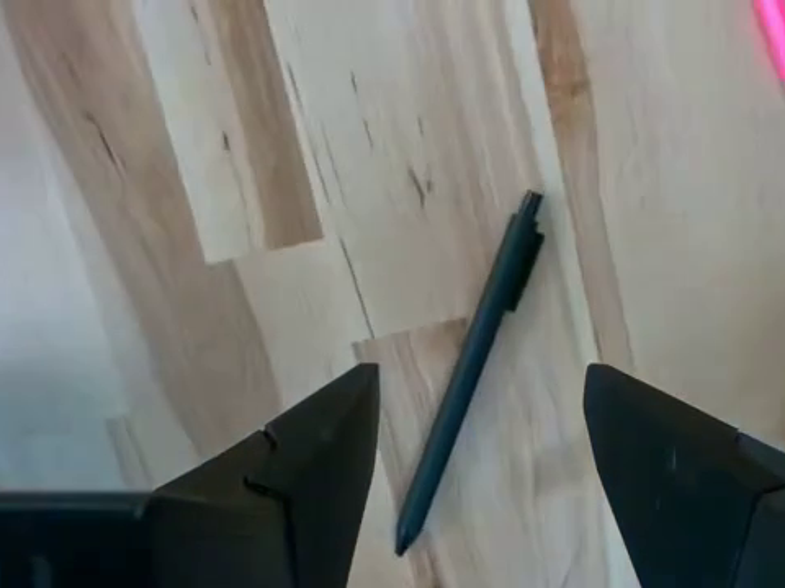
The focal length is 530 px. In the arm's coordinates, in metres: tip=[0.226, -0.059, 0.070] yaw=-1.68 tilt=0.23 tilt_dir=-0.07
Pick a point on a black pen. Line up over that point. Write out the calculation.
Black pen: pixel (471, 374)
Going straight down, the gripper lands at: (474, 325)
Error right in the image ≈ -0.002 m
Error up in the image ≈ -0.018 m
Image right, in the arm's axes = (cos(yaw), sin(yaw)) = (cos(-1.68), sin(-1.68)) = (-0.109, -0.994)
Image up, in the arm's axes = (-sin(yaw), cos(yaw)) = (0.994, -0.109)
Move = error right · image right + error up · image up = -0.002 · (-0.109, -0.994) + (-0.018) · (0.994, -0.109) = (-0.018, 0.004) m
Goal = tip + move = (0.226, -0.059) + (-0.018, 0.004) = (0.208, -0.055) m
Length of the move = √((-0.018)² + 0.004²) = 0.018 m
Lined up before moving (within 0.02 m)? 0.018 < 0.02, so yes
